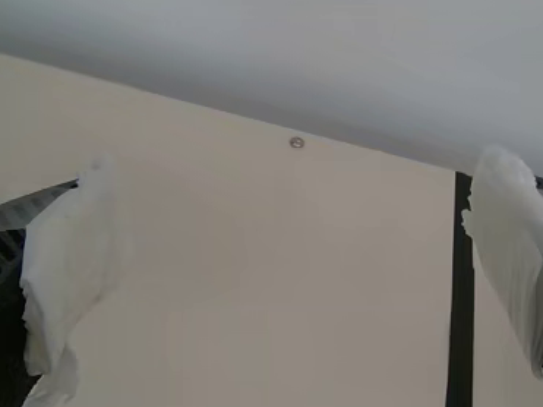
### What depth does the camera see pixel 227,73 at?
59.6 cm

### Which of these is closer to the viewer: pixel 278,202 or pixel 106,53?
Pixel 278,202

### what is distance of pixel 176,163 to the camera
52.7 cm

### Please give distance of pixel 176,163 from pixel 373,128.
20.9 cm

### Is pixel 68,158 less than 100 cm out from the lens? Reply YES or NO.
YES

